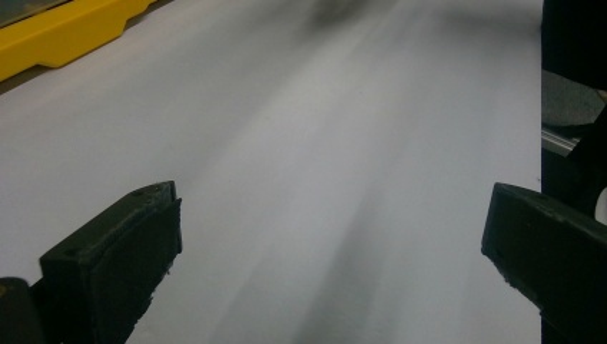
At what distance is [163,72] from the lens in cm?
20.9

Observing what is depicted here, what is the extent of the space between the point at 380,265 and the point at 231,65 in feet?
0.550

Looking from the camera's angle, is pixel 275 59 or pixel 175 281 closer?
pixel 175 281

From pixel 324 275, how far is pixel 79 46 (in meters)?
0.209

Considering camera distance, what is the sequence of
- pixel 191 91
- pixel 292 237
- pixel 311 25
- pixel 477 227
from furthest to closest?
pixel 311 25 > pixel 191 91 > pixel 477 227 > pixel 292 237

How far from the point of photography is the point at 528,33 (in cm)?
32.4

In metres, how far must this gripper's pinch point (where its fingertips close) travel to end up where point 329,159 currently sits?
0.076

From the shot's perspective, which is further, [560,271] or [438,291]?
[438,291]

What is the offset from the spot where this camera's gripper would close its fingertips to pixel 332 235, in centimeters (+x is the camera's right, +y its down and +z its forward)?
(0.5, 2.5, 4.6)

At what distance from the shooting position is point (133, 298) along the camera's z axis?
0.068 metres

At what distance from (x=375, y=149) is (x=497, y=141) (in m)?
0.096

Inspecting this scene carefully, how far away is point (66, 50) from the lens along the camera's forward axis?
0.193 metres

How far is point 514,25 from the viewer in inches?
13.02

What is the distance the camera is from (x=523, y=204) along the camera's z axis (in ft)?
0.223

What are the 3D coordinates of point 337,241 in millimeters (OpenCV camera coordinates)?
(17, 35, 159)

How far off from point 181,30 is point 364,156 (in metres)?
0.171

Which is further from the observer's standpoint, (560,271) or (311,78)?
(311,78)

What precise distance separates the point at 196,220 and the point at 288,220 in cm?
4.6

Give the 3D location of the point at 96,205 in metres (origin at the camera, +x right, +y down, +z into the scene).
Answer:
(-0.101, 0.016, 0.150)

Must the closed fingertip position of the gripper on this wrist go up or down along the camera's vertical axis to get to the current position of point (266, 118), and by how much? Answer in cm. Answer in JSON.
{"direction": "up", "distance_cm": 4.2}

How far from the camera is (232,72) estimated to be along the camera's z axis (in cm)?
21.9

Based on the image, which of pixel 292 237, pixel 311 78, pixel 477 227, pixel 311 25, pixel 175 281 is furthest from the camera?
pixel 311 25

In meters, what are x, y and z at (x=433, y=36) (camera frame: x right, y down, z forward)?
(0.122, -0.127, 0.290)

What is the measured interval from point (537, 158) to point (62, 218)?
28.9 cm

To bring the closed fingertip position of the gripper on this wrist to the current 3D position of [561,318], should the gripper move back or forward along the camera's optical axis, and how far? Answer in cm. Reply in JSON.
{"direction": "back", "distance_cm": 4.9}

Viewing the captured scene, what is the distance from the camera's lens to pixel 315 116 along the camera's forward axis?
0.207 m

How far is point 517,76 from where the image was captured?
0.897ft
